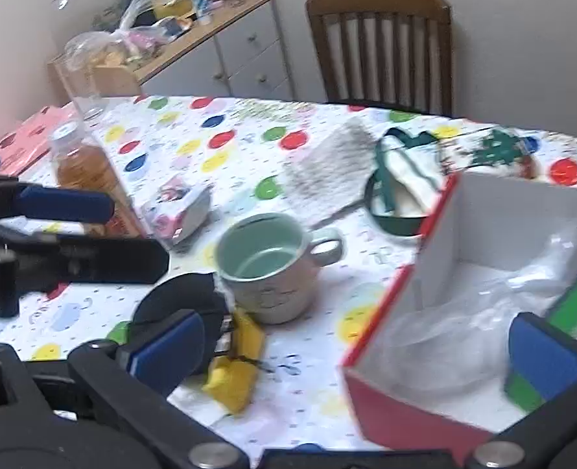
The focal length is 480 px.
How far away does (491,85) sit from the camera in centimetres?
121.6

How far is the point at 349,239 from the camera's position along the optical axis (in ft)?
1.670

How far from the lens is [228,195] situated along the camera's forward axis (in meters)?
0.621

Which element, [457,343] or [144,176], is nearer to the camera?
[457,343]

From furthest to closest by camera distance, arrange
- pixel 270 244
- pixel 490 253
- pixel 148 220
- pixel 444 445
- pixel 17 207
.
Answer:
pixel 148 220
pixel 270 244
pixel 490 253
pixel 444 445
pixel 17 207

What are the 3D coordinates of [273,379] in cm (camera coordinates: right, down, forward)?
(-1.5, 12.3, 40.1)

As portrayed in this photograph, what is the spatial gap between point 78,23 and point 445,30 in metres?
0.937

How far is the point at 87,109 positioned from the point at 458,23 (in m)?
0.955

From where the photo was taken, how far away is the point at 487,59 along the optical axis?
1.170m

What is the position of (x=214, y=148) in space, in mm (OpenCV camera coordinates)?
(-115, -130, 726)

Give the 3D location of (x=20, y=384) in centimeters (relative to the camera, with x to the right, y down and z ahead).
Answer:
(-4.9, 2.7, 7.4)

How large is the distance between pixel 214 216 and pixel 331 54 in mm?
955

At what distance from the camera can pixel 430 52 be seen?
117.3 cm

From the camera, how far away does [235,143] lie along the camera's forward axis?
2.342 ft

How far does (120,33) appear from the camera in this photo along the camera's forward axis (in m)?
1.037

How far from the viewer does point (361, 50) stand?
132.2cm

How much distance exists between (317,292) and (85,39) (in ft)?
2.725

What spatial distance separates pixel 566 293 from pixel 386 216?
8.10 inches

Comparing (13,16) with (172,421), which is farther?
(13,16)

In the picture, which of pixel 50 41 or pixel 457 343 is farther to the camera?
pixel 50 41

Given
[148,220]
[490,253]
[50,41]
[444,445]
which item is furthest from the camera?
[50,41]

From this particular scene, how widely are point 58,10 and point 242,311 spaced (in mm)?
1001

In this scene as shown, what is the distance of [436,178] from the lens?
48.4cm
